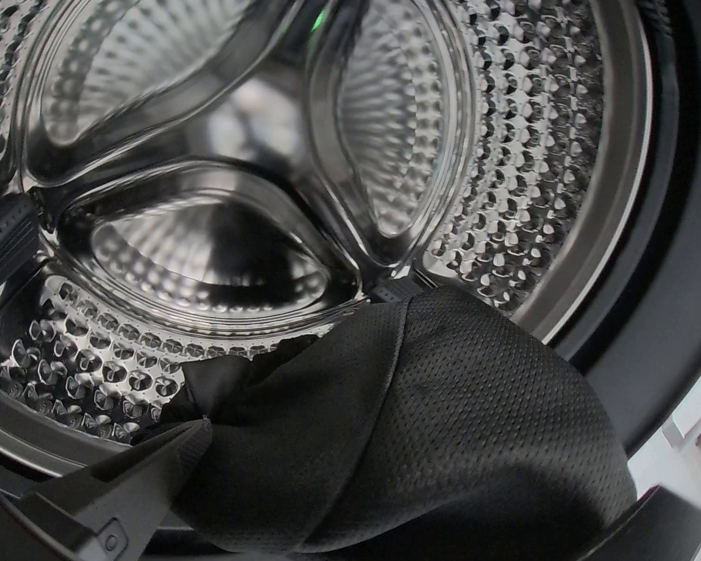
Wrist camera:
the point at x=262, y=242 depth value:
25.5 cm
far object the point at x=197, y=177 vs the point at x=256, y=238:
the point at x=256, y=238
the point at x=287, y=218 distance from lens:
23.3 cm
the point at x=134, y=415 camera distance:
14.4 cm
the point at x=354, y=120 distance from lens:
21.0 cm
the point at x=212, y=242 observed depth:
23.4 cm
